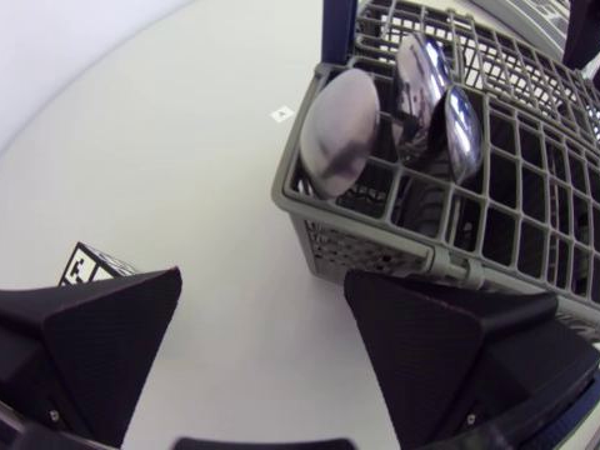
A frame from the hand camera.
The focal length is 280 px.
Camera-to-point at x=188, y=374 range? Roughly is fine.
237 millimetres.
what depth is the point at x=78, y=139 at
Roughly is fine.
357 millimetres.
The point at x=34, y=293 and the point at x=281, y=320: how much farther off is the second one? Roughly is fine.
236 millimetres.
